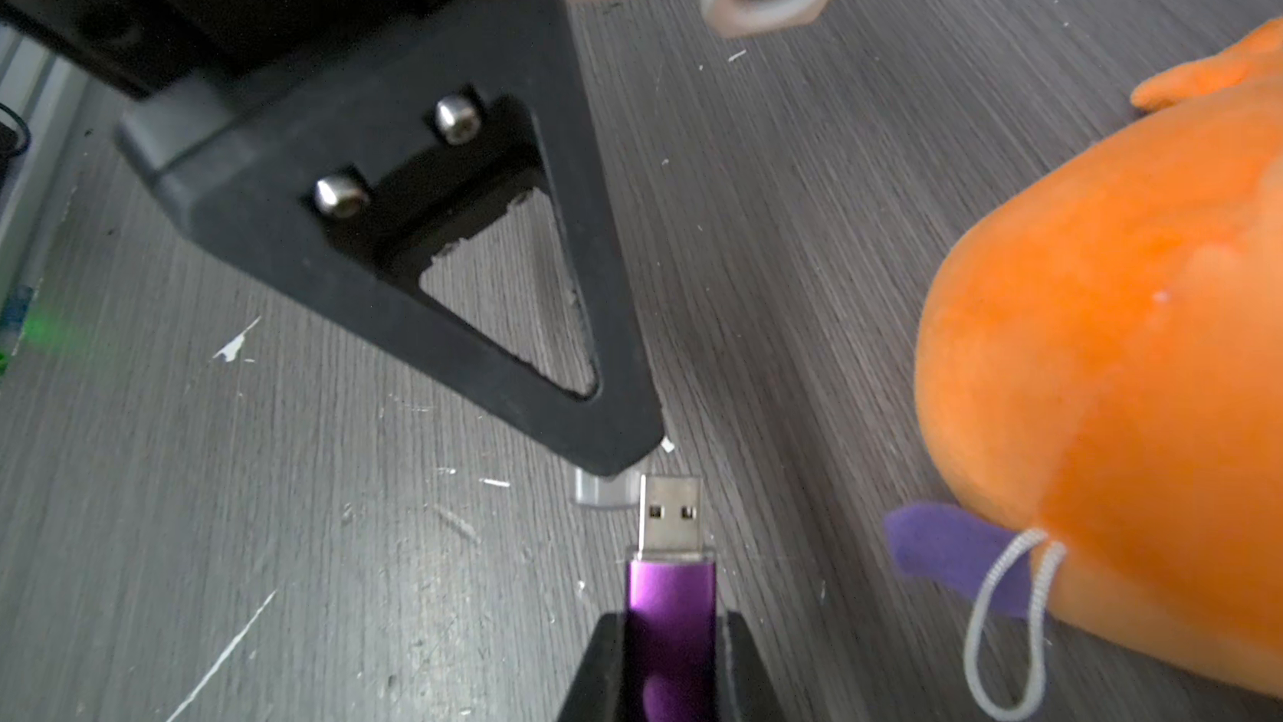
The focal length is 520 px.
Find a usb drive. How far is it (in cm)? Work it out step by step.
Pixel: (669, 580)
Edges: (626, 616), (714, 615)
Size in pixels = sqrt((714 - 626)^2 + (616 - 615)^2) = 88 px
Real size ≈ 1.5 cm
Distance from the camera = focal length * real size / size in pixels = 520 * 1.5 / 88 = 8.9 cm
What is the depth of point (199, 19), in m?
0.065
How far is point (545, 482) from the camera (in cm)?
16.8
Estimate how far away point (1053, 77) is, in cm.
21.7
